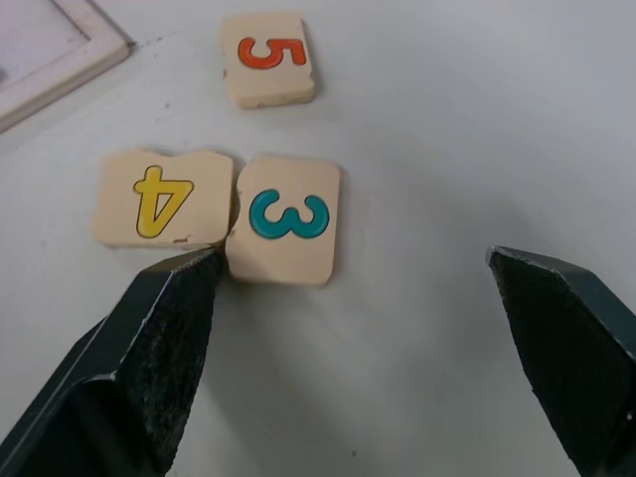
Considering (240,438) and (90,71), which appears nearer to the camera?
(240,438)

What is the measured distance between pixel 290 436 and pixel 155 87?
10.7cm

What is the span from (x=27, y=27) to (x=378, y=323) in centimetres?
14.3

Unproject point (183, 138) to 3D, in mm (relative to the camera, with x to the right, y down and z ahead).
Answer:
(-40, -29, 115)

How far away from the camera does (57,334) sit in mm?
94

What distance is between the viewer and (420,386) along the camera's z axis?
0.093 meters

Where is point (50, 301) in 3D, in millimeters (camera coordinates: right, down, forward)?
(-67, 16, 97)

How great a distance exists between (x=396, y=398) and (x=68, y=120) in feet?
0.397

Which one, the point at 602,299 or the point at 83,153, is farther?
the point at 83,153

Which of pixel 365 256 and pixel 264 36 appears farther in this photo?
pixel 264 36

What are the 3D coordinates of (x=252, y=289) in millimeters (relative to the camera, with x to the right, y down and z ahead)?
(-17, 14, 100)

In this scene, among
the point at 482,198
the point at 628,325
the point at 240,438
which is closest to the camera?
the point at 628,325

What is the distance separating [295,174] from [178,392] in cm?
6.3

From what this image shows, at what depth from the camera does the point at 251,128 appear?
4.60 inches

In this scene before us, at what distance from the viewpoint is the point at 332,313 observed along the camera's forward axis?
9.8 centimetres

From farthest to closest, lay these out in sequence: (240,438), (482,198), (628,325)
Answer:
1. (482,198)
2. (240,438)
3. (628,325)

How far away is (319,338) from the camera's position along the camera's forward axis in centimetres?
9.6

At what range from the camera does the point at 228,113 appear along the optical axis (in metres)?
0.119

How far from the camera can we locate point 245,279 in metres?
0.099

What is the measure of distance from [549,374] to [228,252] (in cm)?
7.7

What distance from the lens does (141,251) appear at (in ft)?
0.335

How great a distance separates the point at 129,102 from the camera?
118mm

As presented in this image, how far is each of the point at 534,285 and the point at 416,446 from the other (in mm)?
45
